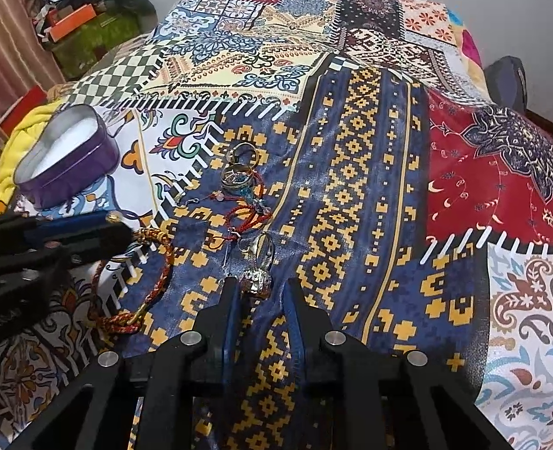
What's the depth of point 146,21 in this frame?
(A) 234.5 centimeters
(B) 859.9 centimeters
(C) 449.1 centimeters
(D) 122.5 centimeters
Answer: (D)
Could you figure out which of point 102,254 and point 98,363 is farther away?
(A) point 98,363
(B) point 102,254
Answer: (B)
From the camera, how far is point 105,404?
(A) 0.6 centimeters
(B) 1.1 centimeters
(C) 4.5 centimeters
(D) 2.3 centimeters
Answer: (C)
Depth reading at point 247,55?
(A) 77.9 centimeters
(B) 21.3 centimeters
(C) 40.7 centimeters
(D) 149.2 centimeters
Answer: (B)
Say how much deeper point 163,188 sits than point 245,294.
(A) 7.2 centimeters
(B) 3.8 centimeters
Answer: (B)
Estimate the real-world distance between point 105,404 and point 146,21.
(A) 196.7 centimeters
(B) 311.1 centimeters
Answer: (A)
